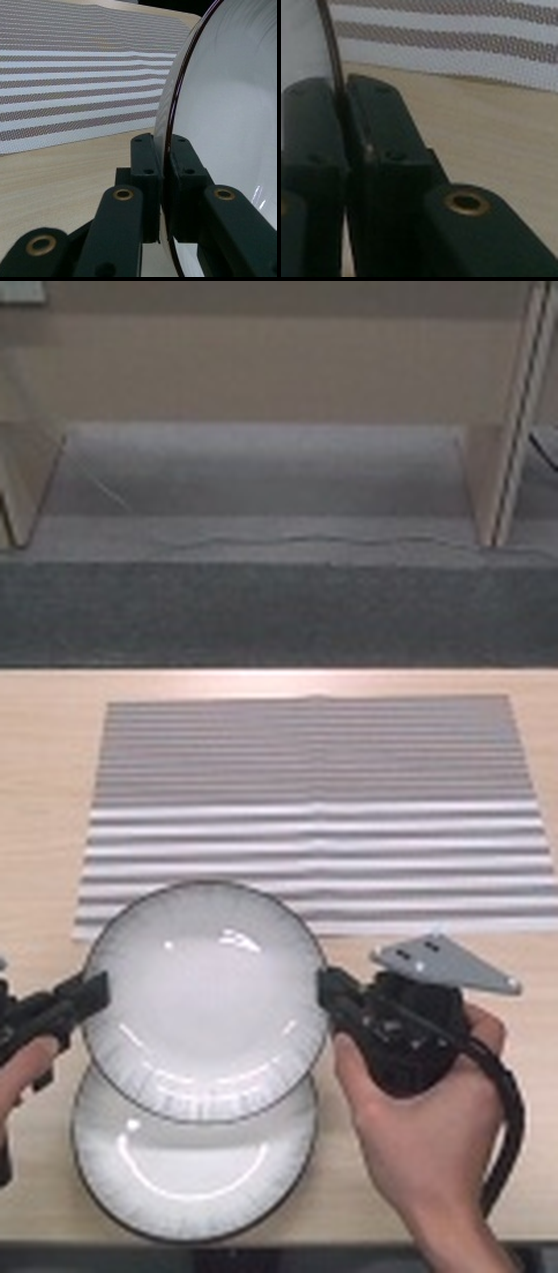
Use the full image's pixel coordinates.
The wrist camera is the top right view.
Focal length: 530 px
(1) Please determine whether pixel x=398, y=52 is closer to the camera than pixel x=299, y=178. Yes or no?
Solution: No.
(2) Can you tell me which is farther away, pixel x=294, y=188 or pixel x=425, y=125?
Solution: Pixel x=425, y=125.
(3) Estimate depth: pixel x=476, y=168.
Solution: 226 mm.
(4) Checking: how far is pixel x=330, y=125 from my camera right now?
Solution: 89 mm.
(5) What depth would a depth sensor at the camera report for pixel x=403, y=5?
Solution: 278 mm.
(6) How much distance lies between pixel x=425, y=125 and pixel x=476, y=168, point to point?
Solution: 29 mm.
